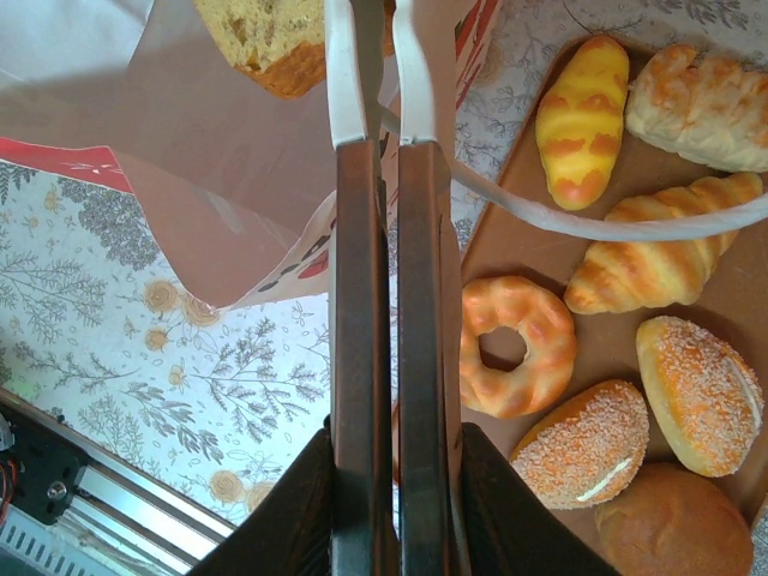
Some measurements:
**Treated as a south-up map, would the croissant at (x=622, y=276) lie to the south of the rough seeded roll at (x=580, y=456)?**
yes

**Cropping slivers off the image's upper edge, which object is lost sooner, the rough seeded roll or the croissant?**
the croissant

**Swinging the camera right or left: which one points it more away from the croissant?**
left

